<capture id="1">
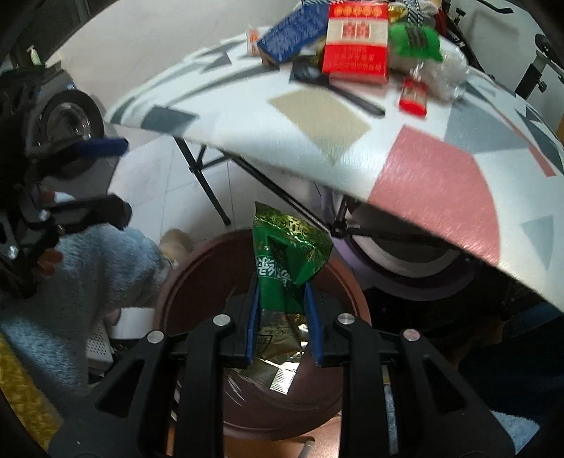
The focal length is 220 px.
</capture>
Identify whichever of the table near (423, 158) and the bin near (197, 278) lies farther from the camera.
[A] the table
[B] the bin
B
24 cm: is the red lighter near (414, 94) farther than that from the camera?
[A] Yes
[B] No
B
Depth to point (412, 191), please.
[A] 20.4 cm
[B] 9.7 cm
B
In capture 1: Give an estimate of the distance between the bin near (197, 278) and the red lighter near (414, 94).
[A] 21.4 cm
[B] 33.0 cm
B
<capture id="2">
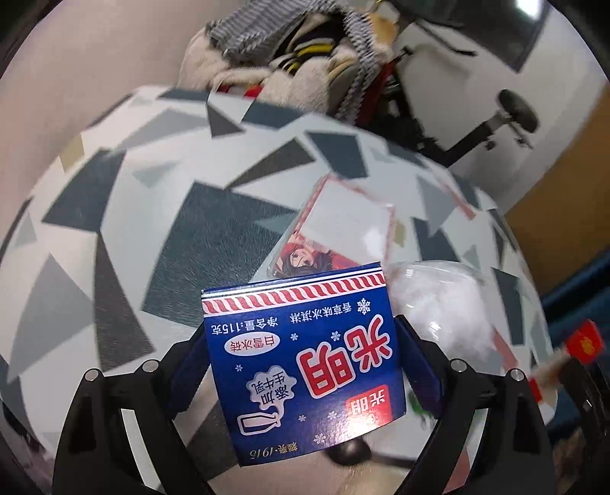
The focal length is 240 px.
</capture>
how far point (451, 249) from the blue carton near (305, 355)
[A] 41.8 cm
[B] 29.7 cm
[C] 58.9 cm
B
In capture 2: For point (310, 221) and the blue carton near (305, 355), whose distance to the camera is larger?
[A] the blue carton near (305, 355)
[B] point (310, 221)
B
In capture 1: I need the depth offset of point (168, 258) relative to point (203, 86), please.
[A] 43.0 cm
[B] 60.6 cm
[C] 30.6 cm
C
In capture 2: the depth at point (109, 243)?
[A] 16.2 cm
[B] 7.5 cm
A
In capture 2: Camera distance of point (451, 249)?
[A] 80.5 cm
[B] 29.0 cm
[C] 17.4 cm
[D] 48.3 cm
B
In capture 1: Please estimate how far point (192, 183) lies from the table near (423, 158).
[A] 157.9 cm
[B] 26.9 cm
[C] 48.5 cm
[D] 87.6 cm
D
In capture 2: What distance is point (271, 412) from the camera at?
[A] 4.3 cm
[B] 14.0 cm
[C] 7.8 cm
C
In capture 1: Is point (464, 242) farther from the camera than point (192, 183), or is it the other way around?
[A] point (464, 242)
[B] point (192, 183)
B
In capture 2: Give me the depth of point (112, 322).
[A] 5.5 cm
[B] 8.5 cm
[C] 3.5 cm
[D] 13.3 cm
D
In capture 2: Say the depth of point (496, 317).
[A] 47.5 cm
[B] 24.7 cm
B
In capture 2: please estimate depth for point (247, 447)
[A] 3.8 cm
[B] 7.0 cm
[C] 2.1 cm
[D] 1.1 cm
B
